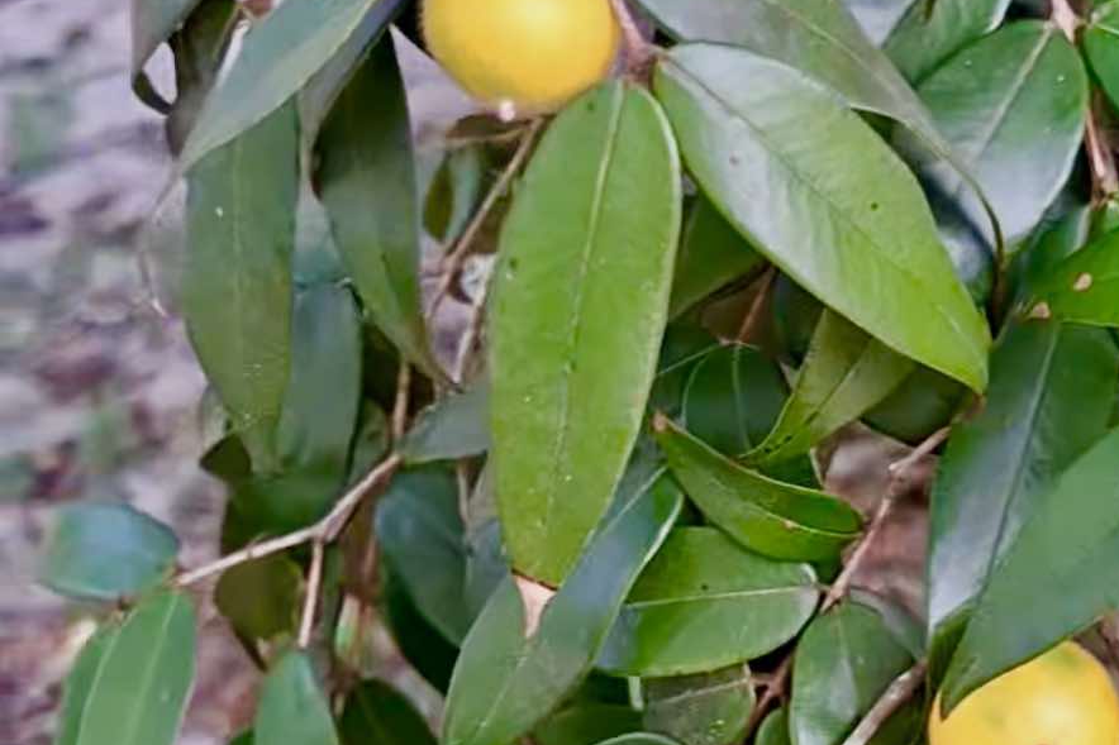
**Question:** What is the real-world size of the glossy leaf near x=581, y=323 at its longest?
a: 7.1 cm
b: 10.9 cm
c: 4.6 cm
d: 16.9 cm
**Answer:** a: 7.1 cm

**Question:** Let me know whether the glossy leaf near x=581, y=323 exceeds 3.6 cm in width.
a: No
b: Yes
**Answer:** a: No

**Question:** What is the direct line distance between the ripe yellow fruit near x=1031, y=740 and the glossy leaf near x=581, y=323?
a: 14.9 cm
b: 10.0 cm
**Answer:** b: 10.0 cm

